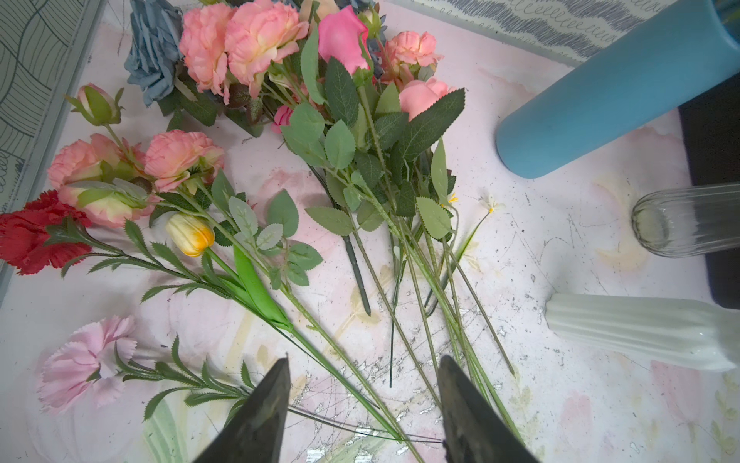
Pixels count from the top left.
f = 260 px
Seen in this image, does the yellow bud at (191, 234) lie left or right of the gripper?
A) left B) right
A
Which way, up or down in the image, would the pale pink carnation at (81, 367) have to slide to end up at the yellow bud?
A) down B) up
B
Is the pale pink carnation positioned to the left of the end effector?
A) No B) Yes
B
